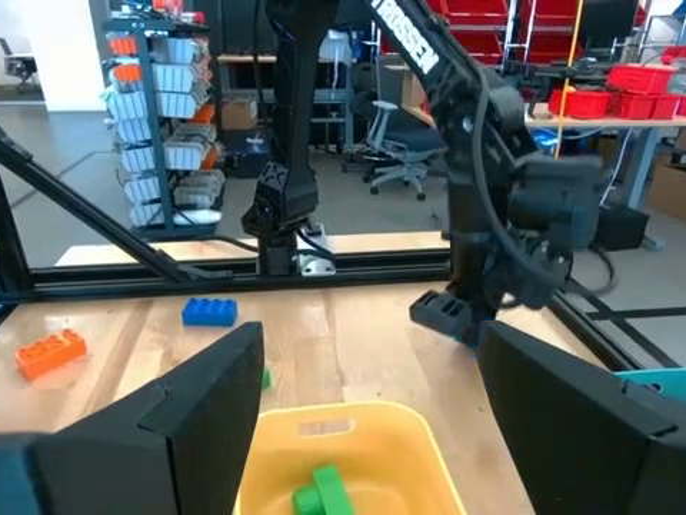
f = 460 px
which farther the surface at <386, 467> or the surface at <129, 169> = the surface at <129, 169>
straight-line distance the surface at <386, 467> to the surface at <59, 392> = 34 cm
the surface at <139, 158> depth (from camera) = 256 cm
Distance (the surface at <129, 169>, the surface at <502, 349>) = 283 cm
